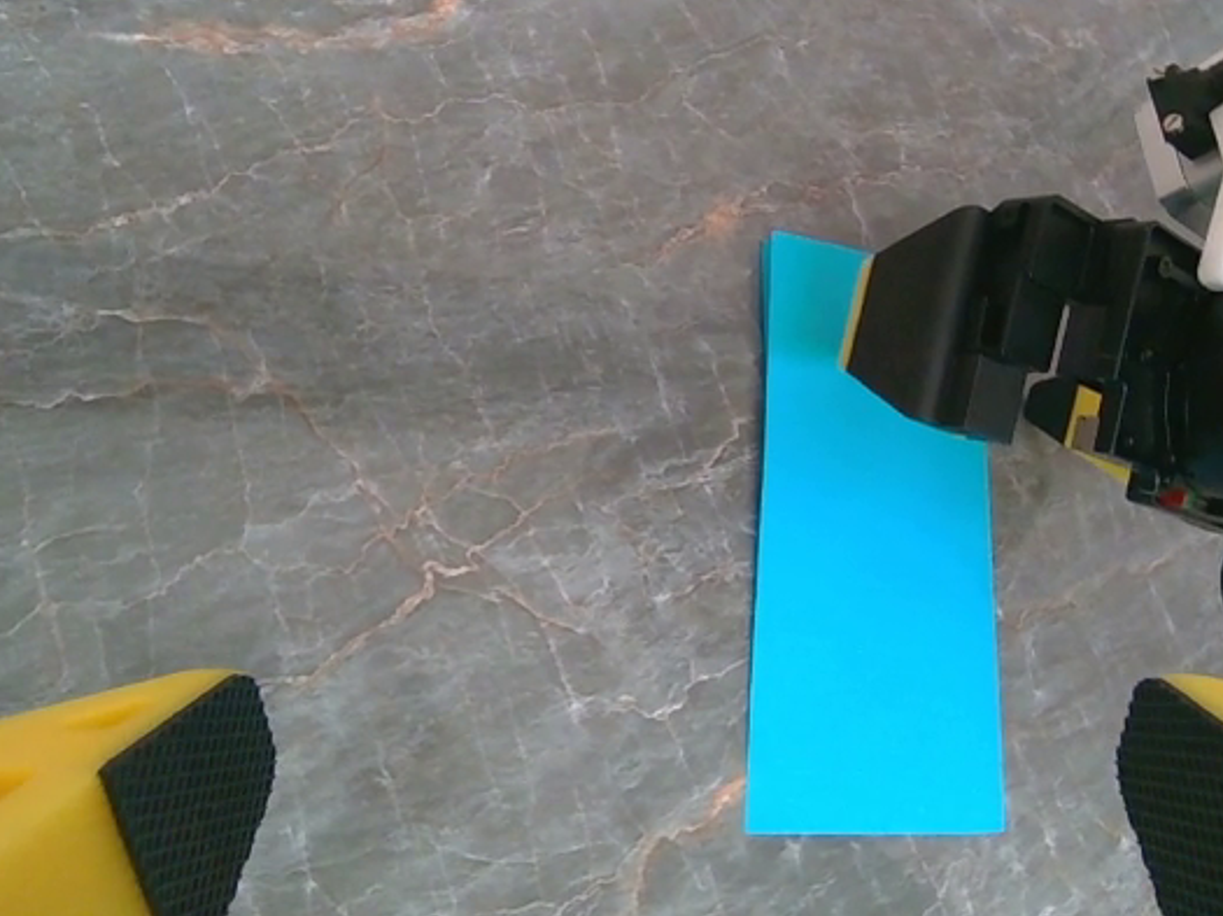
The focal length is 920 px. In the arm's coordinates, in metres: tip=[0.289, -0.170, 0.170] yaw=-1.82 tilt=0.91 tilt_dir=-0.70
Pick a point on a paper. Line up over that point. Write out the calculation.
Paper: pixel (872, 637)
Where the gripper would land: (394, 707)
Error right in the image ~ 0.147 m
Error up in the image ~ 0.020 m
Image right, in the arm's axes = (cos(yaw), sin(yaw)) = (cos(-1.82), sin(-1.82)) = (-0.247, -0.969)
Image up, in the arm's axes = (-sin(yaw), cos(yaw)) = (0.969, -0.247)
Move = error right * image right + error up * image up = 0.147 * (-0.247, -0.969) + 0.020 * (0.969, -0.247) = (-0.017, -0.147) m
Goal = tip + move = (0.289, -0.170) + (-0.017, -0.147) = (0.272, -0.317) m
Length of the move = sqrt((-0.017)**2 + (-0.147)**2) = 0.148 m
Lined up before the move (within 0.02 m)? 0.148 >= 0.02, so no
